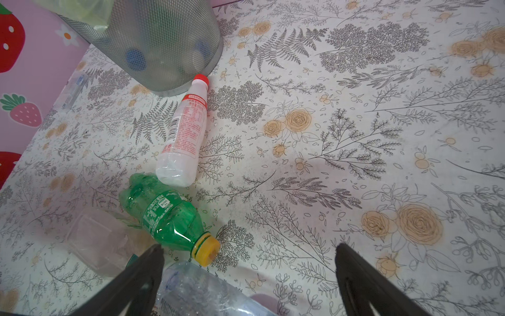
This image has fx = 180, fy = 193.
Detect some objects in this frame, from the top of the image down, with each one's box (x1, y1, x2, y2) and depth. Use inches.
metal mesh trash bin: [61, 0, 223, 96]; 11.7 in
clear plastic container: [53, 72, 88, 111]; 20.1 in
white plastic bottle: [156, 75, 209, 187]; 9.5 in
green plastic bottle: [119, 173, 220, 266]; 8.4 in
clear plastic container: [65, 208, 156, 277]; 9.0 in

